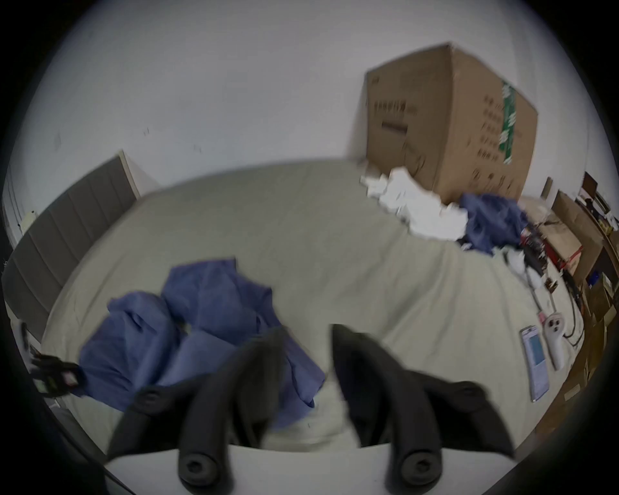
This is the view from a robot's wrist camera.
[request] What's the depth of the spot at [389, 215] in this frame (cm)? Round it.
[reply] 43 centimetres
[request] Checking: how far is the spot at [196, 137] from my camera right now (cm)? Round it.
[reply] 76 centimetres
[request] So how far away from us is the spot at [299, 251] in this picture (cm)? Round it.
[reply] 35 centimetres
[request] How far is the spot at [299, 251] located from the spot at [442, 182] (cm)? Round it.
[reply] 41 centimetres
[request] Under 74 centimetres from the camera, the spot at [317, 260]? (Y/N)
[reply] Y
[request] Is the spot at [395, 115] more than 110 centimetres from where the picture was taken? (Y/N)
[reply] N
